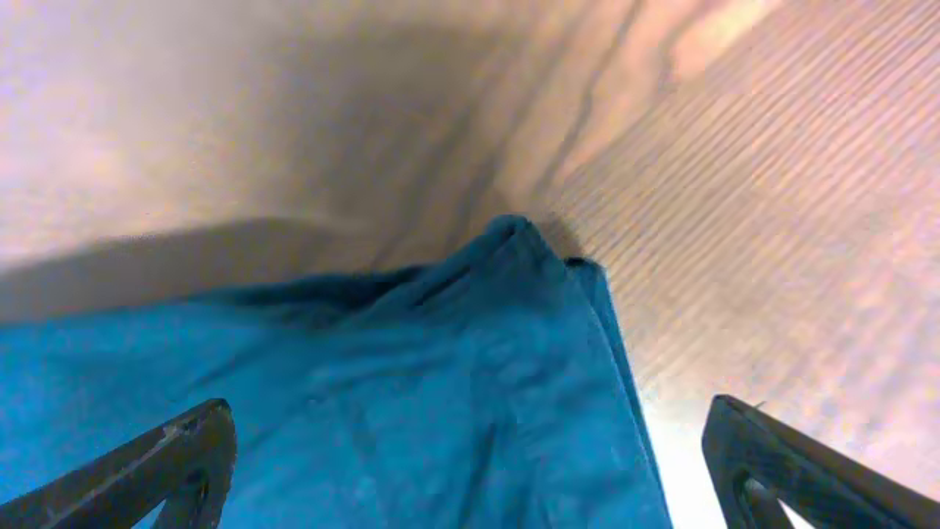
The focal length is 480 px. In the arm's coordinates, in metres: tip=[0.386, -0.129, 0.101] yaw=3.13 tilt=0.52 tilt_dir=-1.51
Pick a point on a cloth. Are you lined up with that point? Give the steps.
Cloth: pixel (439, 384)
Spot straight below the gripper: (477, 369)
Offset right in the picture ~ -0.017 m
Offset up in the picture ~ -0.007 m
Picture right, in the arm's axes = (cos(yaw), sin(yaw)) = (cos(3.13), sin(3.13)) = (-1.000, 0.012)
Picture up, in the arm's axes = (-sin(yaw), cos(yaw)) = (-0.012, -1.000)
Move = offset right * picture right + offset up * picture up = -0.017 * (-1.000, 0.012) + (-0.007) * (-0.012, -1.000) = (0.017, 0.007) m
Target = tip + move = (0.386, -0.129) + (0.017, 0.007) = (0.403, -0.122) m
Distance to move = sqrt(0.017**2 + 0.007**2) = 0.018 m
Lined up (within 0.02 m)? 0.018 < 0.02, so yes
